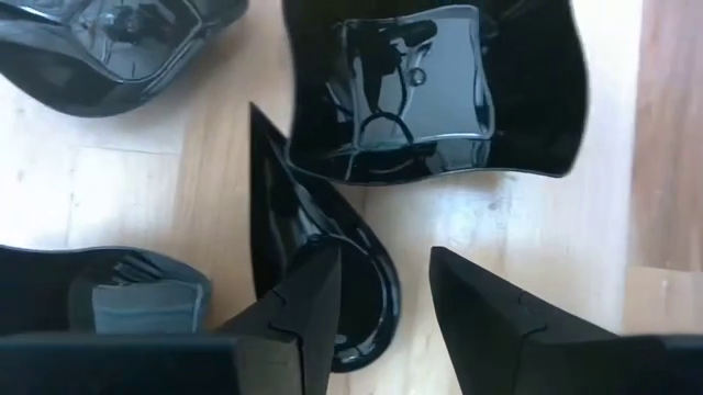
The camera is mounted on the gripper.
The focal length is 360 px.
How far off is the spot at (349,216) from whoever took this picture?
About 5.0 inches
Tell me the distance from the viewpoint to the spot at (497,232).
About 5.3 inches
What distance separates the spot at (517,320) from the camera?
About 2.4 inches
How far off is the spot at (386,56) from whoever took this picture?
About 5.2 inches
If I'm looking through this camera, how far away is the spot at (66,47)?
About 5.4 inches
